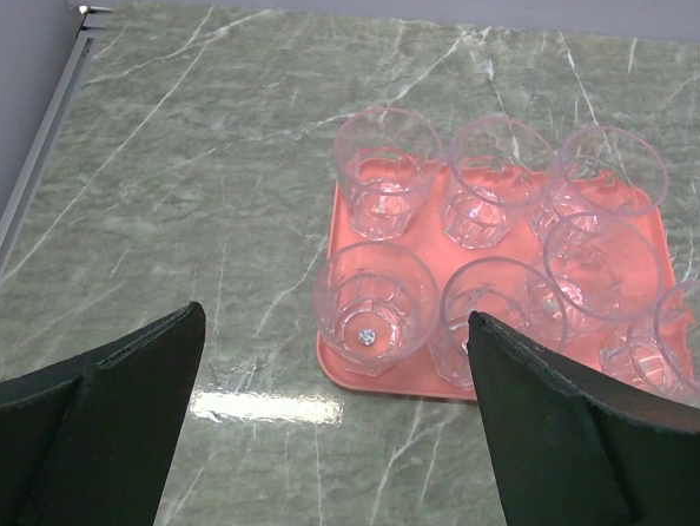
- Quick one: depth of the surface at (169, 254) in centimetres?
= 41.0
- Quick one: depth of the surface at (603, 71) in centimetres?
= 52.5
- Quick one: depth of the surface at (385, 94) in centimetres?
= 49.8
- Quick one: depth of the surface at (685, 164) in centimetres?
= 47.2
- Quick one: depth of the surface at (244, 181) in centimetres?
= 44.5
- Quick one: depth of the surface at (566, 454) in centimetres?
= 8.0
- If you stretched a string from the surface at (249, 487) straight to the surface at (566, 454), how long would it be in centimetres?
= 30.6
